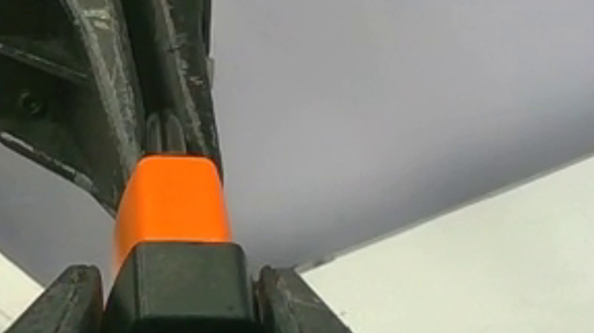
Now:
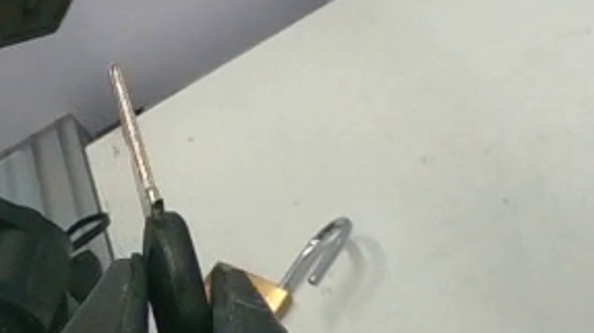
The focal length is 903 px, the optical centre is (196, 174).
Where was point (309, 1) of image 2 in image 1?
[468, 189]
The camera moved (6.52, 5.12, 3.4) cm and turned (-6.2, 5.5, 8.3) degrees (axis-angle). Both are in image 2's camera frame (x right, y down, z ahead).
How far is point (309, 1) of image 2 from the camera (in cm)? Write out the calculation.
Match in image 1: (468, 189)
Lens distortion: small
Corrected for the turn = (468, 189) rotated by (6.2, -5.5, -8.3) degrees = (370, 59)
Shift in x = 370 - 309 = 61 px
Pixels from centre = 370 - 196 = 174 px
Depth = (focal length × move right - pixels from centre × move ahead) / shift = (903 × 6.52 - 174 × 3.4) / 61 = (5887.56 - 591.6) / 61 = 5295.96 / 61 = 86.8 cm
